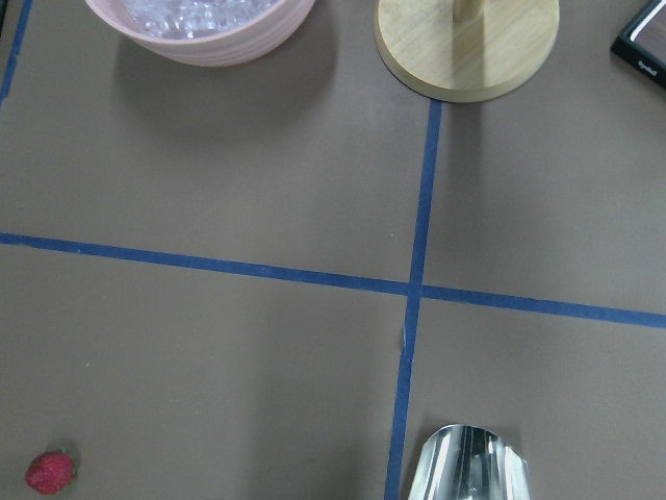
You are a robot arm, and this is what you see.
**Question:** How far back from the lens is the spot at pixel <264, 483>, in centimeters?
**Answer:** It's roughly 36.8 centimeters from the lens.

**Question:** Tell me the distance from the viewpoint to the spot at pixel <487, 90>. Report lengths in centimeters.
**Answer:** Close to 38.6 centimeters.

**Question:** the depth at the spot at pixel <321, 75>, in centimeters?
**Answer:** It's about 41.6 centimeters away.

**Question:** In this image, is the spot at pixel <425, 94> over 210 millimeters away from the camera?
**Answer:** Yes

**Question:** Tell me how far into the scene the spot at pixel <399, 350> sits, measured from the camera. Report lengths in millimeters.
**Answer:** About 371 millimeters.

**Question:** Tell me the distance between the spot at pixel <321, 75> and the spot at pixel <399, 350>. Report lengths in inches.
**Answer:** roughly 9.5 inches

